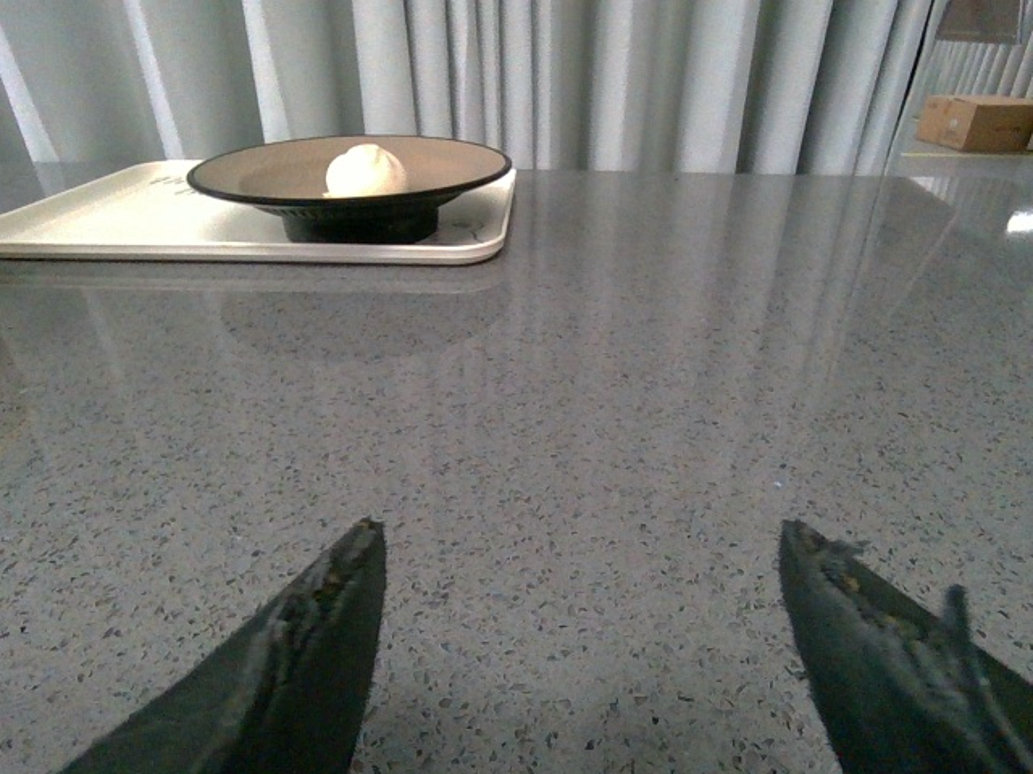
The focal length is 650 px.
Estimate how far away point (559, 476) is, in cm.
23.2
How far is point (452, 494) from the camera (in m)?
0.222
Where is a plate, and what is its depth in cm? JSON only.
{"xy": [278, 178], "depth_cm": 50.2}
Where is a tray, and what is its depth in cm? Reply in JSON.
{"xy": [138, 213], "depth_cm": 52.3}
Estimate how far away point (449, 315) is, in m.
0.356
